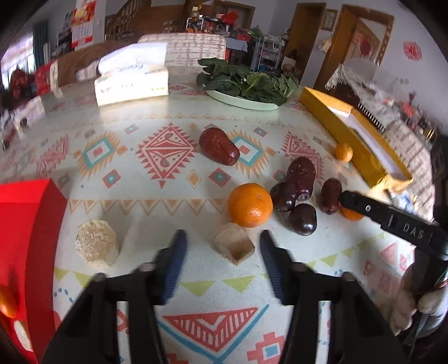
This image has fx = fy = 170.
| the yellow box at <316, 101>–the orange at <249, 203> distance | 14 inches |
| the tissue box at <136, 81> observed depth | 9 inches |
